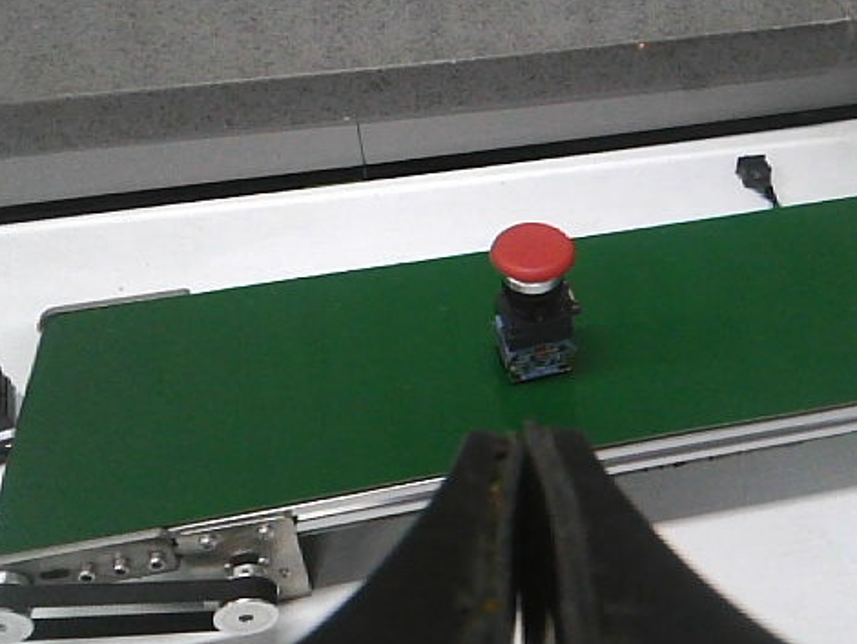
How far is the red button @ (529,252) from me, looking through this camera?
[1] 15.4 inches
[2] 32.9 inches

1

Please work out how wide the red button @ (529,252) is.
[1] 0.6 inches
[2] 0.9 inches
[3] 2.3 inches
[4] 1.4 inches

4

